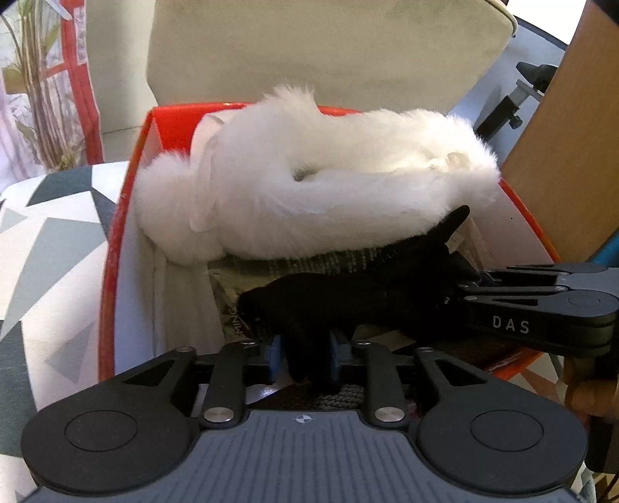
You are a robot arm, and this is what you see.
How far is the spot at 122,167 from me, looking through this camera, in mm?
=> approximately 312mm
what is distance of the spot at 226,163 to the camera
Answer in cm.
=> approximately 12.6cm
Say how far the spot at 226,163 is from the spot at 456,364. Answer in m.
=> approximately 0.124m
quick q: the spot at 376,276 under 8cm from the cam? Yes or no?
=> no
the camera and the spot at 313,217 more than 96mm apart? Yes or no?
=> yes
